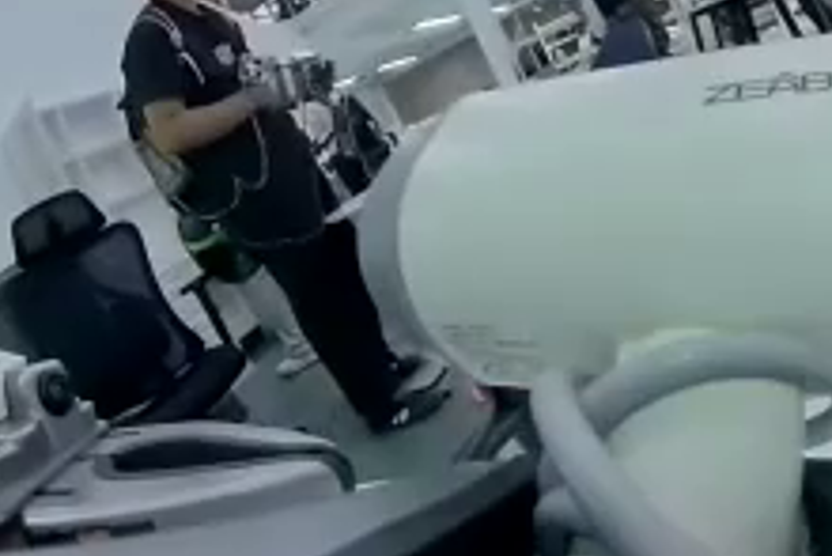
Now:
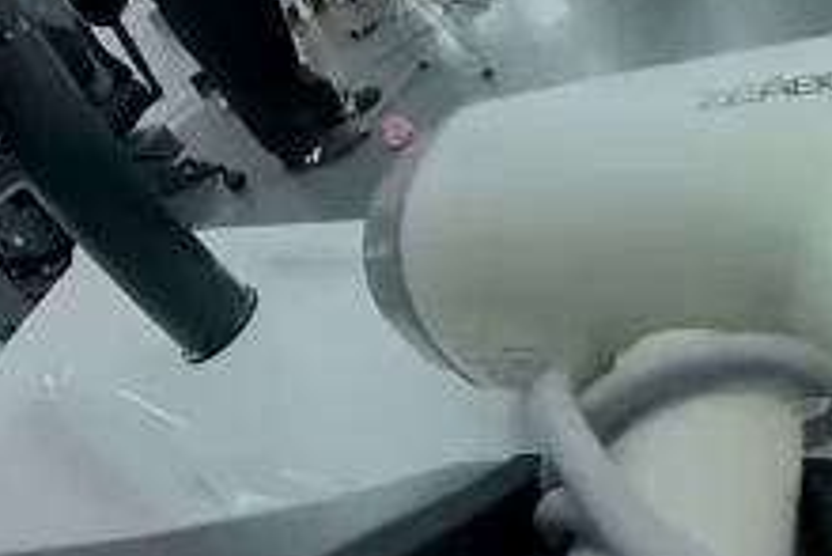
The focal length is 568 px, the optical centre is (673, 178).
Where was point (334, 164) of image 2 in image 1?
[419, 423]
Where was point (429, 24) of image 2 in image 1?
hidden
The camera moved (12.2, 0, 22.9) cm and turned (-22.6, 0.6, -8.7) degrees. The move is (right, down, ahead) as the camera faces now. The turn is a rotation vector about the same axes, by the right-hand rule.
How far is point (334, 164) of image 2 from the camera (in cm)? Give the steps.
Match in image 1: (419, 423)
Lens distortion: too large to triangulate
Depth by eye: about 146.7 cm
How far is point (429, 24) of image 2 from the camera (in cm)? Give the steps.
Match in image 1: hidden, so can't triangulate
Depth by eye: about 219.8 cm
